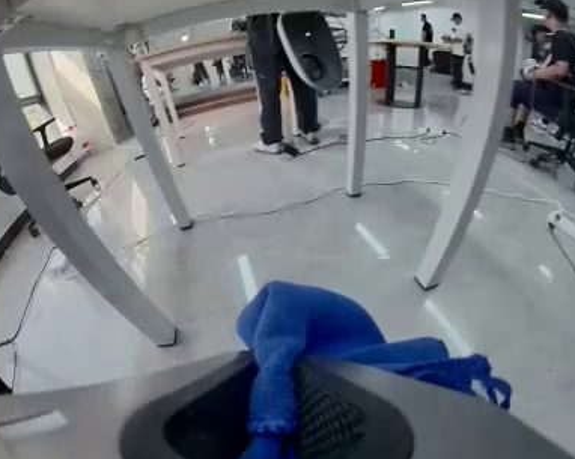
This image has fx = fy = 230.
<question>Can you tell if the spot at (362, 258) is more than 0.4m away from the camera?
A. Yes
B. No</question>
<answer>A. Yes</answer>
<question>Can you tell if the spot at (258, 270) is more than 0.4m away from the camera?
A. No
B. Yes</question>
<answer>B. Yes</answer>
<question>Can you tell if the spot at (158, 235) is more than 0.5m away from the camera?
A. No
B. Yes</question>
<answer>B. Yes</answer>
